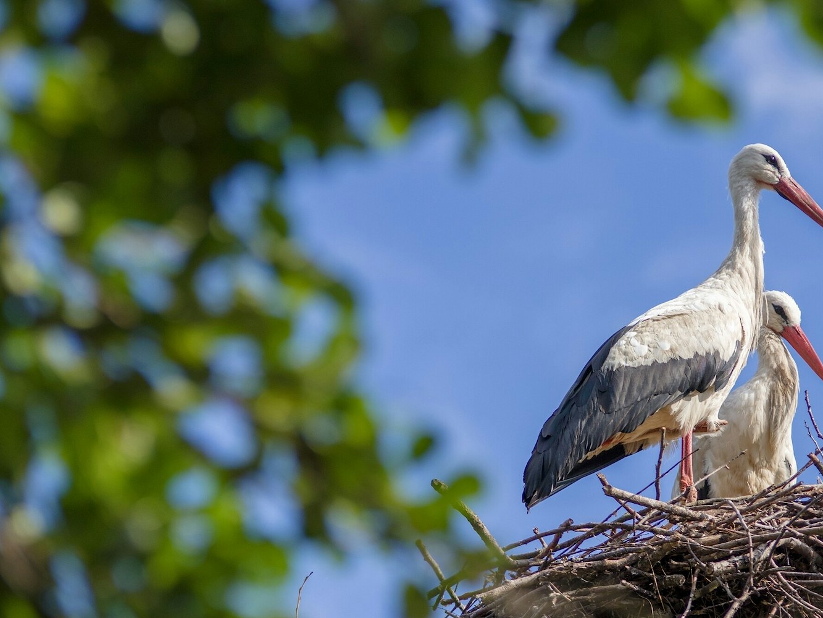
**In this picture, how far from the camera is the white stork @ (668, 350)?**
3.40m.

